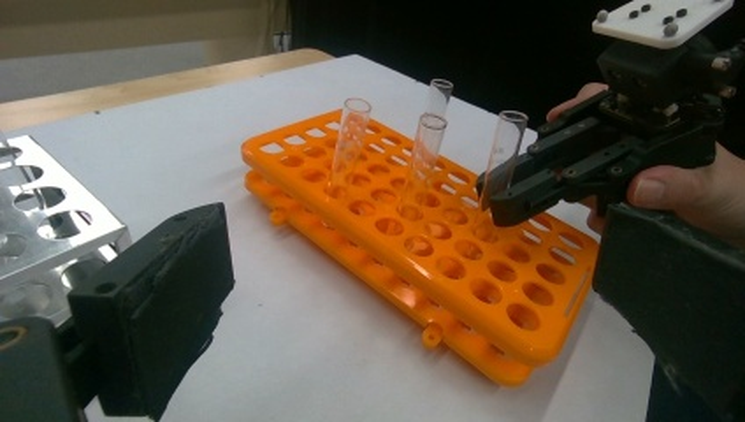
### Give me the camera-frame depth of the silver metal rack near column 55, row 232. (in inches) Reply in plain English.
It's about 6.2 inches away.

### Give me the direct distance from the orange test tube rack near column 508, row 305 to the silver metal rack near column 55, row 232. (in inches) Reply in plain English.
roughly 8.4 inches

